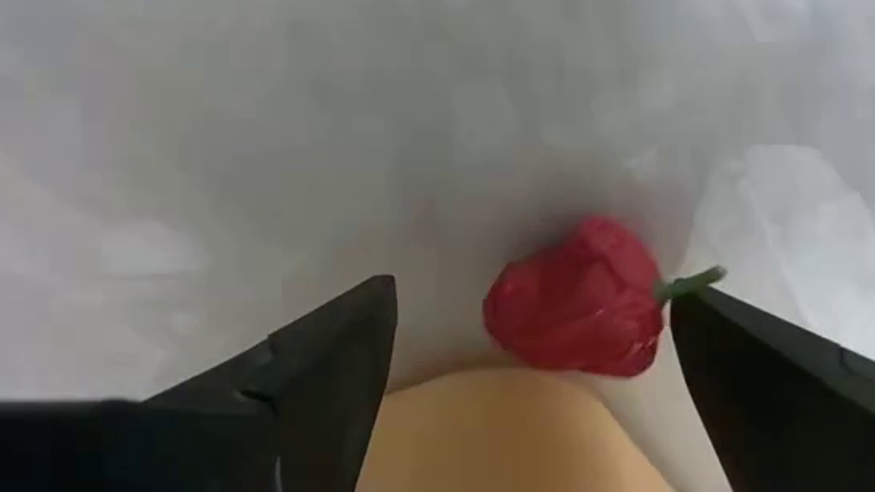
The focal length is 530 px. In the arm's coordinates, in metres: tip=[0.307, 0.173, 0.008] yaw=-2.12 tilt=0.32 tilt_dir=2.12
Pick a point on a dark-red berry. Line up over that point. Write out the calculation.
Dark-red berry: at (583, 304)
Going straight down, the gripper lands at: (538, 294)
Gap right in the picture ≈ 0.009 m
Gap up in the picture ≈ 0.005 m
Picture right, in the arm's axes = (cos(yaw), sin(yaw)) = (cos(-2.12), sin(-2.12)) = (-0.522, -0.853)
Picture up, in the arm's axes = (-sin(yaw), cos(yaw)) = (0.853, -0.522)
Move = gap right · picture right + gap up · picture up = 0.009 · (-0.522, -0.853) + 0.005 · (0.853, -0.522) = (0.000, -0.010) m
Goal = tip + move = (0.307, 0.173) + (0.000, -0.010) = (0.307, 0.163) m
Distance to move = √(0.000² + (-0.010)²) = 0.010 m
Lined up before the move (within 0.02 m)? 0.010 < 0.02, so yes
